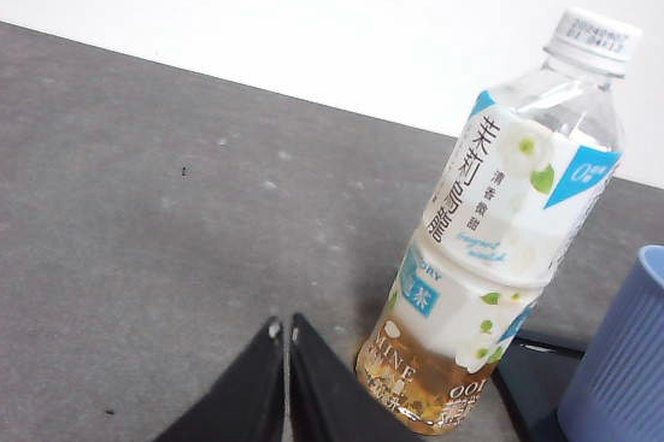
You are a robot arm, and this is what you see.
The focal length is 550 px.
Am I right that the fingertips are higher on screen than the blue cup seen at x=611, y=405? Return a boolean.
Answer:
true
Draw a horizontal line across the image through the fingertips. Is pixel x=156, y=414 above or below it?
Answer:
below
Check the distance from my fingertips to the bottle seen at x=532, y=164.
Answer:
0.139 metres
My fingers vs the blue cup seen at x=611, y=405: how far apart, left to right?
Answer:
0.165 metres to the right
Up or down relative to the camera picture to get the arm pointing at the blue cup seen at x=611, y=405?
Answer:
down
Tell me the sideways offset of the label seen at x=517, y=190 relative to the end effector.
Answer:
0.092 metres to the right
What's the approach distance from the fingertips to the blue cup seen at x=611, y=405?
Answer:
0.122 metres
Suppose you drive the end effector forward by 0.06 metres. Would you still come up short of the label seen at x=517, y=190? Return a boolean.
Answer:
true
